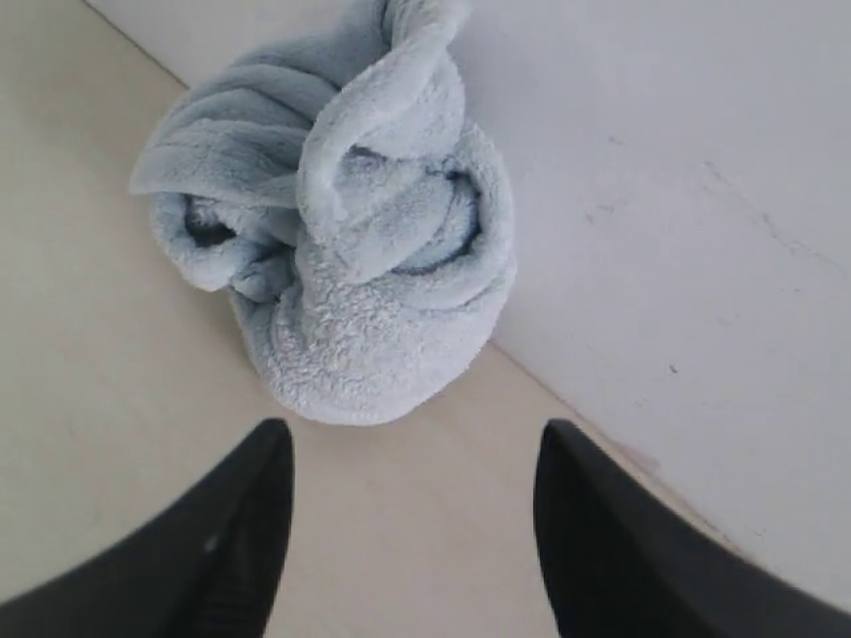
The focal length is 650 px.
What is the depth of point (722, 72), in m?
0.21
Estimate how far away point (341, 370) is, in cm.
25.4
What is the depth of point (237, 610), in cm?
8.3
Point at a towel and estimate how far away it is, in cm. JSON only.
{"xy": [323, 182], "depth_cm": 20.2}
